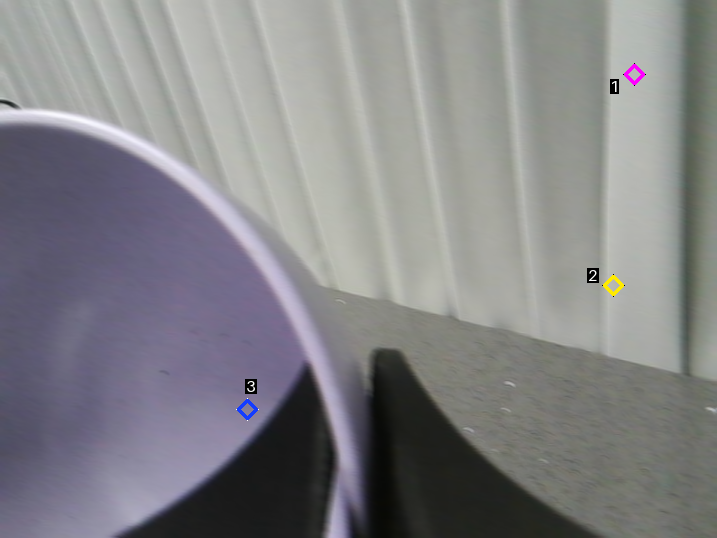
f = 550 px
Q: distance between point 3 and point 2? 63.4 cm
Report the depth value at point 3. 16.6 cm
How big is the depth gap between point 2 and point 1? 13.2 cm
